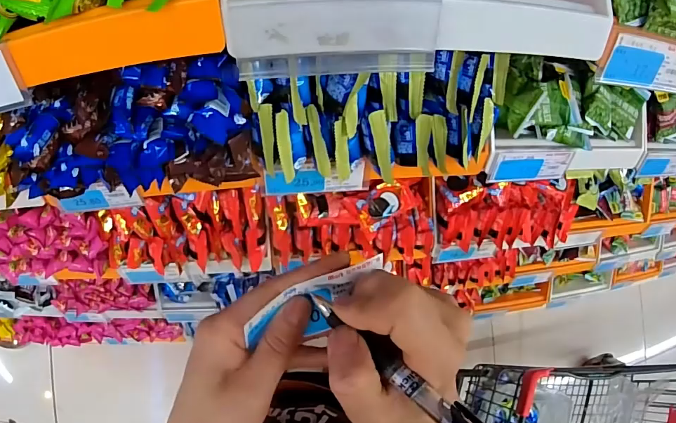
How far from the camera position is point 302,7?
18.3 centimetres

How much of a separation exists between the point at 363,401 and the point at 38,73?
23.4 centimetres

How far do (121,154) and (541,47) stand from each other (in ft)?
1.016

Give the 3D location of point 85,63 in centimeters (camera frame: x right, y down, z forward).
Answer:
(-12.6, -7.5, 18.2)

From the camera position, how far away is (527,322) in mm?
1468

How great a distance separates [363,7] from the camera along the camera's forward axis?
0.608 ft

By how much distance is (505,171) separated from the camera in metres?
0.399

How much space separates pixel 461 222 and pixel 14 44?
1.644 ft

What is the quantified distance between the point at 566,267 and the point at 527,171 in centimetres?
48.6

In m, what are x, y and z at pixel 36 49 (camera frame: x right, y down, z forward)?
(-0.150, -0.083, 0.168)

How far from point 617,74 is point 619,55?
1.5 cm

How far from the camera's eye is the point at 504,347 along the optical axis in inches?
56.62

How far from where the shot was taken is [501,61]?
329 millimetres

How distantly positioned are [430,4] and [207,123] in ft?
0.620

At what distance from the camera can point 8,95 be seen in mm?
181

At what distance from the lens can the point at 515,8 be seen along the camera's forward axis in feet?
0.623

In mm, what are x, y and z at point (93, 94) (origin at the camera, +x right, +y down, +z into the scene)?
(-197, -95, 301)

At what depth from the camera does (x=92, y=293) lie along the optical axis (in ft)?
2.112
